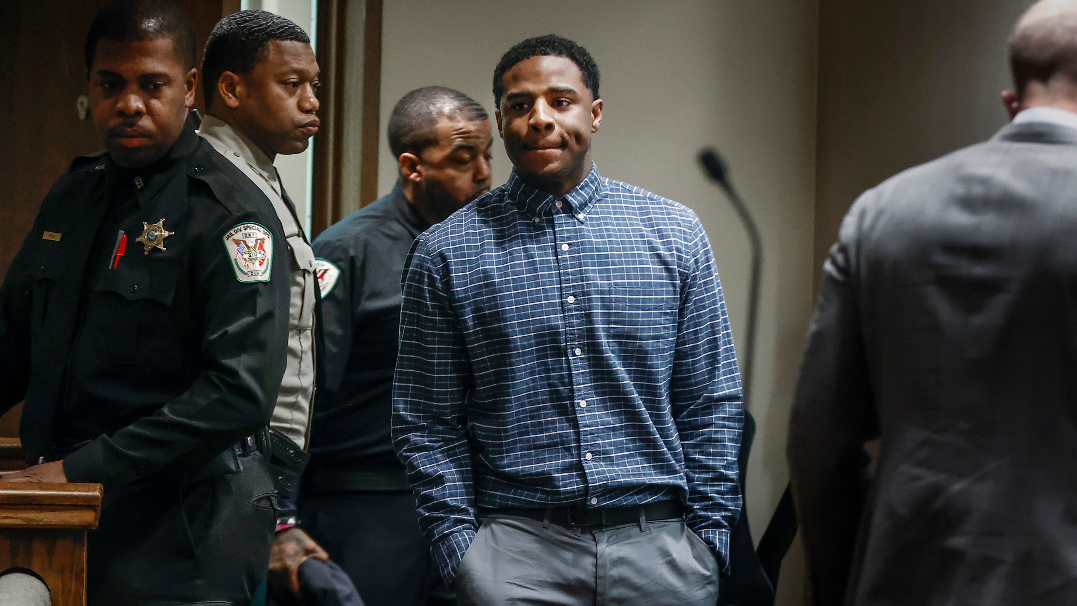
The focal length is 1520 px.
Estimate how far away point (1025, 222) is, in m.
1.712
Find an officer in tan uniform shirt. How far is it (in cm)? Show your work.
Location: (251, 140)
Edge pixels: (255, 11), (298, 589)
Apparent span = sqrt((298 - 255)^2 + (589 - 11)^2) = 580 px
Real span: about 96.3 cm
Distance = focal length * real span / apparent span = 1520 * 96.3 / 580 = 252.4 cm
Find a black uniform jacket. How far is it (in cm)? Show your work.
Location: (360, 346)
Edge pixels: (349, 488), (377, 200)
Apparent span = sqrt((377 - 349)^2 + (488 - 200)^2) = 289 px
Real span: about 51.9 cm
Distance = focal length * real span / apparent span = 1520 * 51.9 / 289 = 273.0 cm
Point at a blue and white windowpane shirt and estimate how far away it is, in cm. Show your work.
Location: (568, 363)
Edge pixels: (400, 347), (739, 376)
Apparent span = sqrt((739 - 400)^2 + (376 - 347)^2) = 340 px
Real span: about 49.6 cm
Distance = focal length * real span / apparent span = 1520 * 49.6 / 340 = 221.7 cm
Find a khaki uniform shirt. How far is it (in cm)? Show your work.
Location: (302, 280)
Edge pixels: (224, 122), (305, 445)
Apparent span = sqrt((305 - 224)^2 + (445 - 122)^2) = 333 px
Real span: about 53.7 cm
Distance = focal length * real span / apparent span = 1520 * 53.7 / 333 = 245.1 cm
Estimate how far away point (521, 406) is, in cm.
217.2
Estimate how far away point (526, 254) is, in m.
2.228
